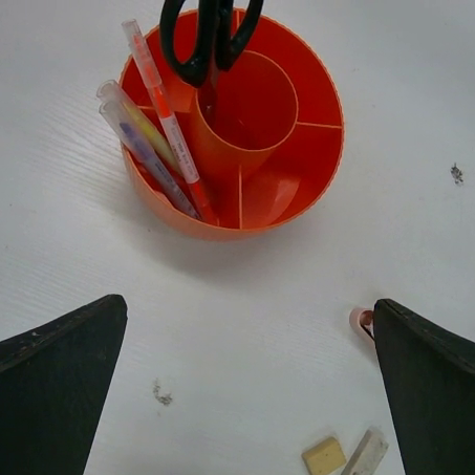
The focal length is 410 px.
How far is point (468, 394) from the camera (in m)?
0.08
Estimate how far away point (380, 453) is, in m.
0.36
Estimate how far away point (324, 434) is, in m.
0.36
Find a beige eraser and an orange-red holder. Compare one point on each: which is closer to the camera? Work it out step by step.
Beige eraser: at (323, 458), depth ≈ 34.4 cm
Orange-red holder: at (264, 91), depth ≈ 26.4 cm
Compare the depths: 26.4 < 34.4
Closer: orange-red holder
